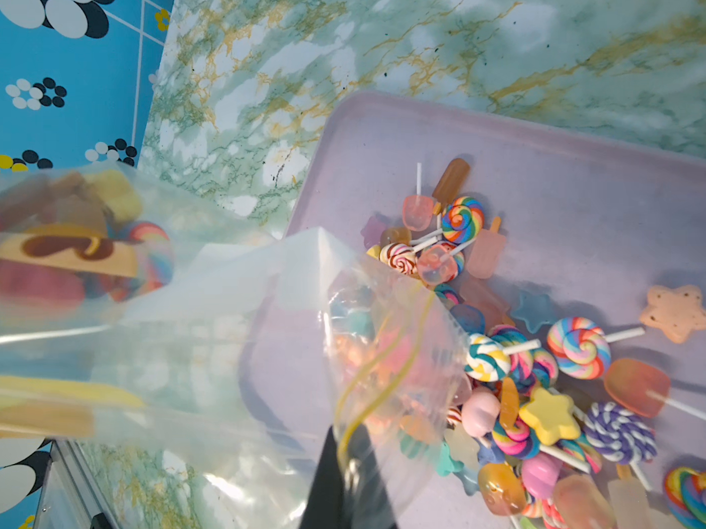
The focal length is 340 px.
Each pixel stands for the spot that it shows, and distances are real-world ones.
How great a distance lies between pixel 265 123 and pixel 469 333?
0.270 meters

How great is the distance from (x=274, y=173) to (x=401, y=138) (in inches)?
5.30

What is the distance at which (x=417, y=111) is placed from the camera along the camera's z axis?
239 millimetres

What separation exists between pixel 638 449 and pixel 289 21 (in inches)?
15.84

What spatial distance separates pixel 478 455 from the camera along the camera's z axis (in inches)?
7.66

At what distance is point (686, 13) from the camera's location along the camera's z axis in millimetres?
173

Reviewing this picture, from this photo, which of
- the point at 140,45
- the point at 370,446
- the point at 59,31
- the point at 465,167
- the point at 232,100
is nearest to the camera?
the point at 370,446

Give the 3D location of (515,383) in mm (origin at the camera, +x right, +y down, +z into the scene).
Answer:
(79, 54, 173)

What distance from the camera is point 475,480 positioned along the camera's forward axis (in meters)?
0.199

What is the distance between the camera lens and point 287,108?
322 mm

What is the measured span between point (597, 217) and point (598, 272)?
0.027 m

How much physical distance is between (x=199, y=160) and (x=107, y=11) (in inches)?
12.19

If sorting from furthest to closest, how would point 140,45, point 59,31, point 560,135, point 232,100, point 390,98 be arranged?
point 140,45 > point 59,31 > point 232,100 > point 390,98 > point 560,135

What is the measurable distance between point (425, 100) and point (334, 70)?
0.321 ft

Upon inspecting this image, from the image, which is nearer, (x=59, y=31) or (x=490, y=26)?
(x=490, y=26)

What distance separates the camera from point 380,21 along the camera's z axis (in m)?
0.272

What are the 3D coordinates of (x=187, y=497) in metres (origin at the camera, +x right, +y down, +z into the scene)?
(-0.174, 0.227, 0.353)

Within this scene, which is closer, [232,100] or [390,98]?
[390,98]

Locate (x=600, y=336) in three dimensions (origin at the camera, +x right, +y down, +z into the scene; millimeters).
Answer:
(119, 32, 171)

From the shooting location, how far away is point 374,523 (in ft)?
0.212

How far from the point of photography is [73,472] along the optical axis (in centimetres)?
50.8

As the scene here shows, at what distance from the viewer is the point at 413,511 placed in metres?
0.219

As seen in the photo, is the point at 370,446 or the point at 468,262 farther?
the point at 468,262
